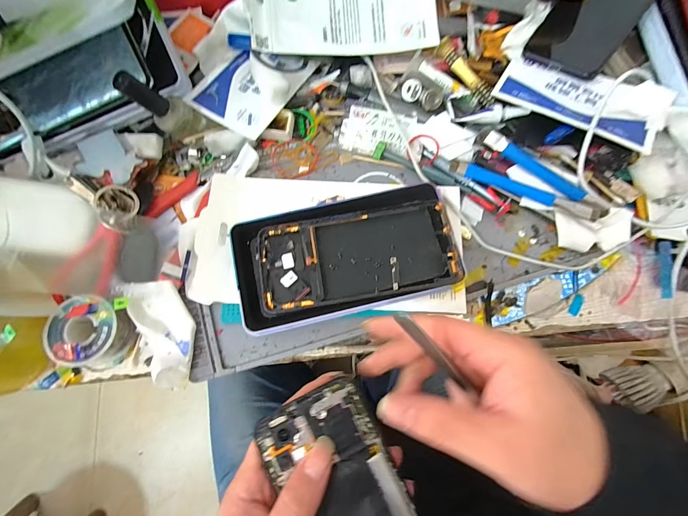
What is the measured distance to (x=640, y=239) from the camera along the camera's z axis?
28.2 centimetres

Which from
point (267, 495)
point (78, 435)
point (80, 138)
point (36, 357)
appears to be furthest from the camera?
point (78, 435)

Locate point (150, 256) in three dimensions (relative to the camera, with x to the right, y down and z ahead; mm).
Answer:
(-170, -1, 262)

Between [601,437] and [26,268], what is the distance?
0.399 meters

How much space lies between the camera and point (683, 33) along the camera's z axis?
0.919 feet

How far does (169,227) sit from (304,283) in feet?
0.449

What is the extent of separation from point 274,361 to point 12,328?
189 mm

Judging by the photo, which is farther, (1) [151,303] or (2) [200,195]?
(2) [200,195]

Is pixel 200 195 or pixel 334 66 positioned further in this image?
pixel 334 66

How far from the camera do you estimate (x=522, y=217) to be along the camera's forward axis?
28.8 centimetres

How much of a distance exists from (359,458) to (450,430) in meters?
0.064

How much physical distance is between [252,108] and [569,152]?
1.027ft

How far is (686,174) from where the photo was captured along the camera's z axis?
0.282 meters

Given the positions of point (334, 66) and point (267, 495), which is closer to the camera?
point (267, 495)

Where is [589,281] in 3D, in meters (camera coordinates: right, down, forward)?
(0.230, 0.022, 0.279)

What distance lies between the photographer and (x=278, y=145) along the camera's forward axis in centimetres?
30.4

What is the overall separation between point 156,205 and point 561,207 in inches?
14.71

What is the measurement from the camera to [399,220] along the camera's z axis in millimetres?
268

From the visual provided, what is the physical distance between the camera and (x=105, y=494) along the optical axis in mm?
875

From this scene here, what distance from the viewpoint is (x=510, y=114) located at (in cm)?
29.1

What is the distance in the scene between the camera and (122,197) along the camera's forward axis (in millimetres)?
264

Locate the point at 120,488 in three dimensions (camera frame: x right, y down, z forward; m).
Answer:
(-0.658, 0.677, 0.877)

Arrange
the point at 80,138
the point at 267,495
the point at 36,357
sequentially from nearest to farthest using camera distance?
the point at 267,495 → the point at 36,357 → the point at 80,138
